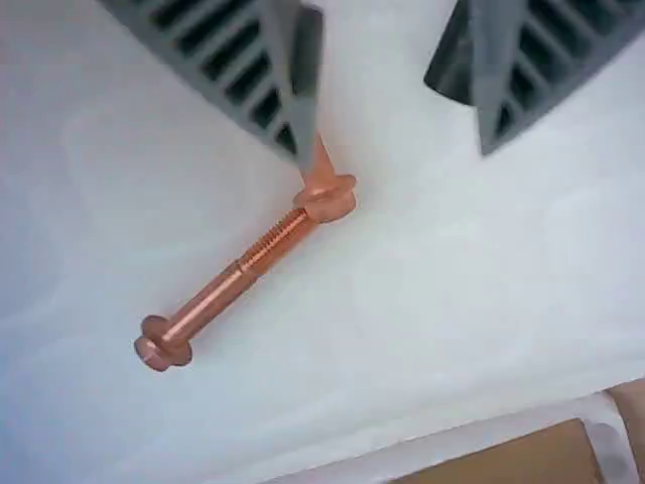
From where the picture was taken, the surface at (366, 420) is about 24.9 centimetres away.
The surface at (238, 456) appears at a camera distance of 23.9 centimetres.
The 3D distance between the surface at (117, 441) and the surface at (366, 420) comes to 13.1 centimetres.
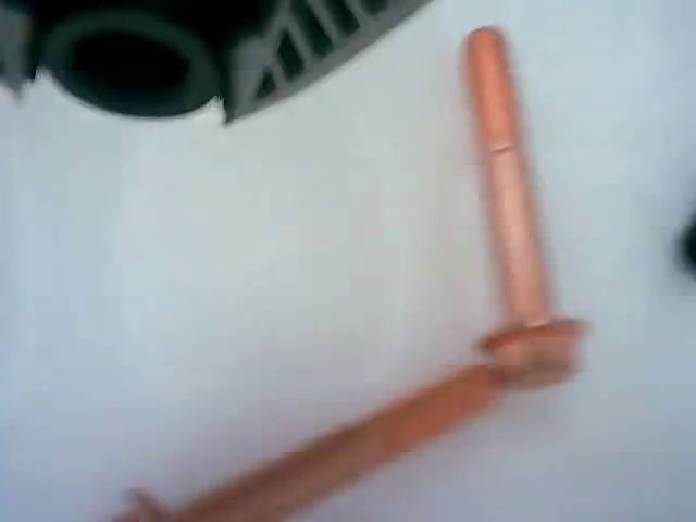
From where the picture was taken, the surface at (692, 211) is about 18.7 centimetres away.
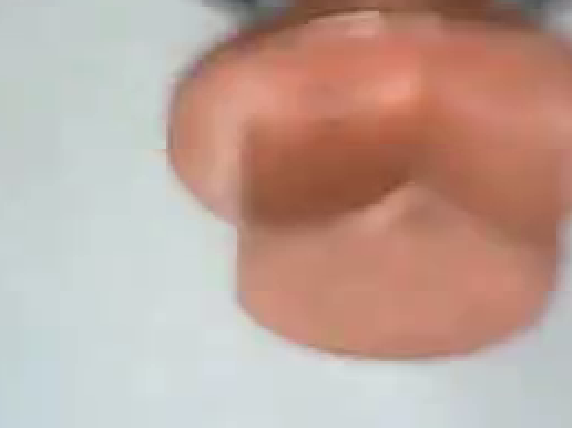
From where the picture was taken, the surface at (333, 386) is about 14.5 centimetres away.
